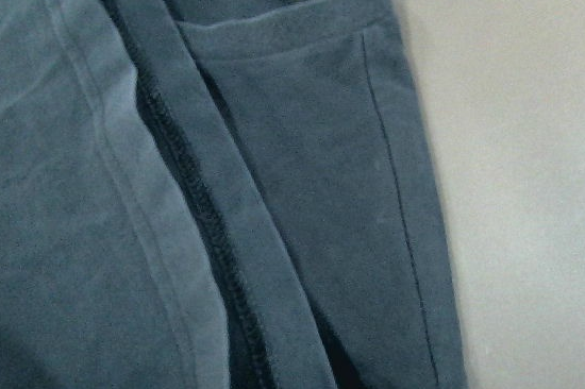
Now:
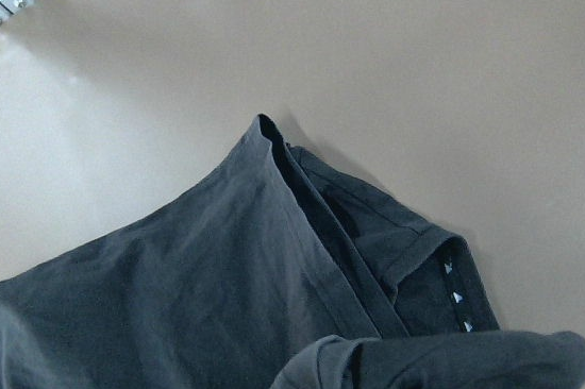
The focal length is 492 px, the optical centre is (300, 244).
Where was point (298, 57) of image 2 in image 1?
out of view
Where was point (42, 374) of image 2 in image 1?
out of view
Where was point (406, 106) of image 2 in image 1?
out of view
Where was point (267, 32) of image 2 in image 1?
out of view
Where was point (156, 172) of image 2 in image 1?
out of view
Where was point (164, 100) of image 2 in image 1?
out of view
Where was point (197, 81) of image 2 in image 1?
out of view
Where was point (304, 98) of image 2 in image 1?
out of view
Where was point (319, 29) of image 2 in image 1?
out of view
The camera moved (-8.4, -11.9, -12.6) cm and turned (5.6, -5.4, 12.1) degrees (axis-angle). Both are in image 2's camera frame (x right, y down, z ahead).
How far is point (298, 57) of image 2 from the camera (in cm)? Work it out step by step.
Same point in image 1: out of view, so can't triangulate
Estimated depth ≈ 44.8 cm
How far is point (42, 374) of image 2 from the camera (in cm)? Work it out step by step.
Same point in image 1: out of view, so can't triangulate
Estimated depth ≈ 36.9 cm
